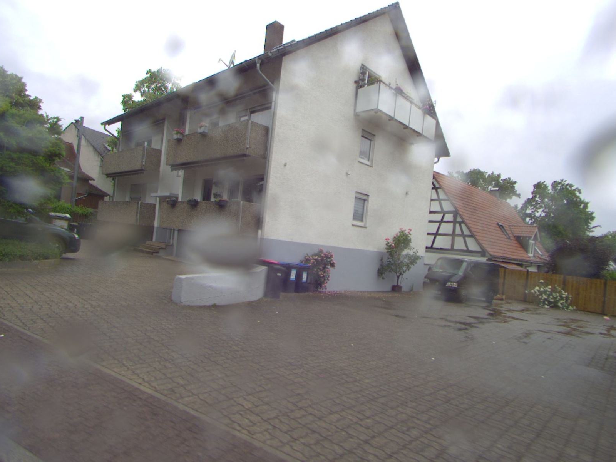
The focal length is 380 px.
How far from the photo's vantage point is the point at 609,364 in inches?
334

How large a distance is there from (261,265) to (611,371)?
8976mm

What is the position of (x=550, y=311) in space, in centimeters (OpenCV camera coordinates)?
(1248, 402, 1969)

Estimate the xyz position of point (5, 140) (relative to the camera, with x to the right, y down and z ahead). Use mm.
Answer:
(-6237, -1794, 7793)

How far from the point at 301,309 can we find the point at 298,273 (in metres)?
4.28

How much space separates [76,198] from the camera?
35.9m

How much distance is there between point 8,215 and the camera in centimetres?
807

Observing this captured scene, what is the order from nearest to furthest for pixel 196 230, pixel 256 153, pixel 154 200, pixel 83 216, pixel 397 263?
pixel 256 153 → pixel 196 230 → pixel 397 263 → pixel 154 200 → pixel 83 216

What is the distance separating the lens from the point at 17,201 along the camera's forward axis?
8.20m

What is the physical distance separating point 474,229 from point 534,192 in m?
43.8

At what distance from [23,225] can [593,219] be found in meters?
71.9

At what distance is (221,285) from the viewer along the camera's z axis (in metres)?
8.03

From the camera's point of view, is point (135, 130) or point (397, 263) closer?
point (397, 263)

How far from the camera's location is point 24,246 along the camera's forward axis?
8728mm

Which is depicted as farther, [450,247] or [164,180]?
[450,247]

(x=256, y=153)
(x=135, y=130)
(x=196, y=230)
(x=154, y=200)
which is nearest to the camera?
(x=256, y=153)

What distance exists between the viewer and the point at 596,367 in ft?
25.5

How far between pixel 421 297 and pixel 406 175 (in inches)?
241

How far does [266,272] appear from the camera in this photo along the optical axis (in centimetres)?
1143

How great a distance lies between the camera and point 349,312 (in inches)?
431

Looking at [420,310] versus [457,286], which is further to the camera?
[457,286]

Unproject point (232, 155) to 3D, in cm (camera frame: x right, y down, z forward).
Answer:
(-272, -261, 1367)

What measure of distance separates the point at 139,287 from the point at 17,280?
2150 millimetres
